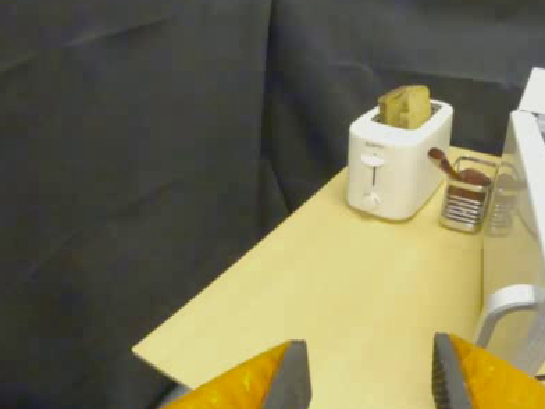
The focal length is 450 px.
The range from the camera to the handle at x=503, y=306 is 30.0 cm.
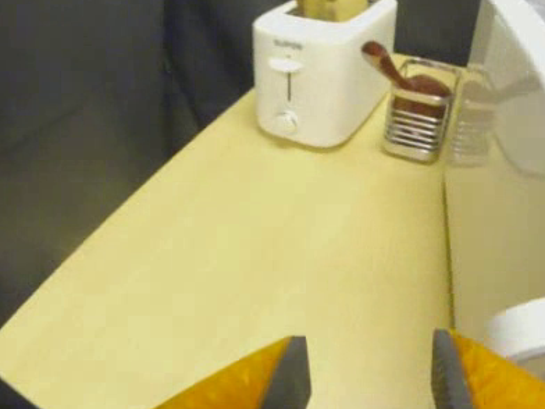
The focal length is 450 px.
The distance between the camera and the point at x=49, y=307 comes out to 39.2 cm.
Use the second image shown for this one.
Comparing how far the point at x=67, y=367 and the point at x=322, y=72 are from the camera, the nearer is the point at x=67, y=367.
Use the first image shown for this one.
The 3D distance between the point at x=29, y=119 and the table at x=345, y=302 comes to 60.3 cm.
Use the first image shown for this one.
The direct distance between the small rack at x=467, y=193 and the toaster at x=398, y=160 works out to 13.7 cm.
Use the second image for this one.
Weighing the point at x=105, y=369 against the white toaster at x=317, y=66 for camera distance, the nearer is the point at x=105, y=369.
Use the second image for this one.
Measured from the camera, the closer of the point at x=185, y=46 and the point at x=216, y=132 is the point at x=216, y=132.
